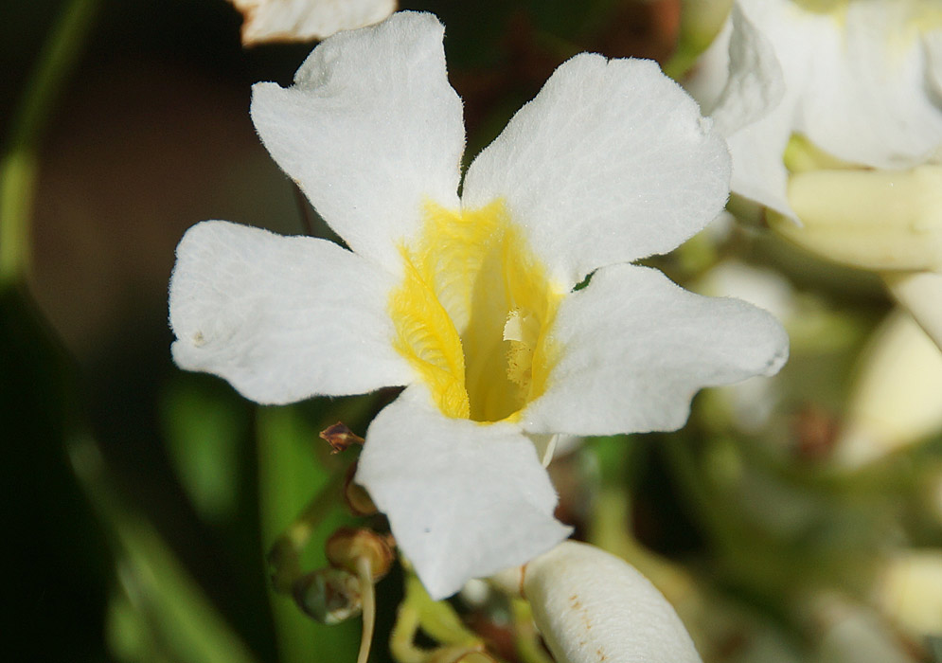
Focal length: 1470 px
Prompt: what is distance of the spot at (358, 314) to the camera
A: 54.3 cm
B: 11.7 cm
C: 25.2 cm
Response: B

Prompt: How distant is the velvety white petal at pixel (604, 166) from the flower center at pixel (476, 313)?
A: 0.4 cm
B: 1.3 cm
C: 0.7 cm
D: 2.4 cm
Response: D

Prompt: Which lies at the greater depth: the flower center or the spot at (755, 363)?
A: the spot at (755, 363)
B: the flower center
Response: B

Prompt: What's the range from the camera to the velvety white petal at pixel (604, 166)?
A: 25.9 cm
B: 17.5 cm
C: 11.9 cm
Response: C

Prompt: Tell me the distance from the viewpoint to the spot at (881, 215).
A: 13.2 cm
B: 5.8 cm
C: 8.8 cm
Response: A

